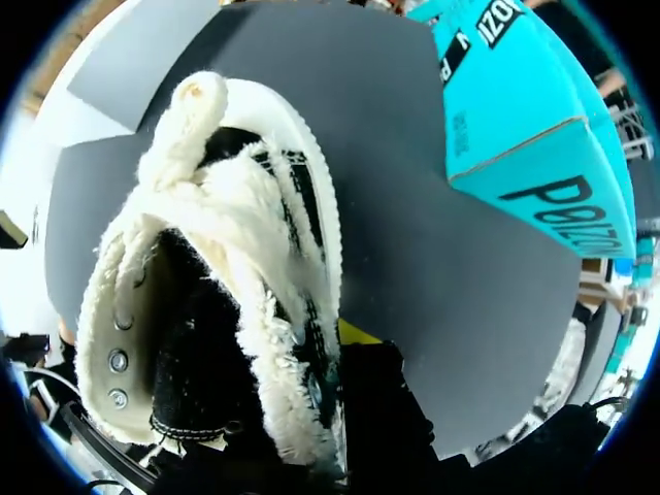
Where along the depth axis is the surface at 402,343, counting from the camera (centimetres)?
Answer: around 18.4 centimetres
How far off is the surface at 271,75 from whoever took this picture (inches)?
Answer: around 6.9 inches
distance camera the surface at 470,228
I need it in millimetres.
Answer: around 186 millimetres
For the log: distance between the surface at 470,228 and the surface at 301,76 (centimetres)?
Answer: around 23.2 centimetres
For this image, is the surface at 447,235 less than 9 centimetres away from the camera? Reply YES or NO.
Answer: NO
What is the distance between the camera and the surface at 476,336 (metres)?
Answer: around 0.189 metres
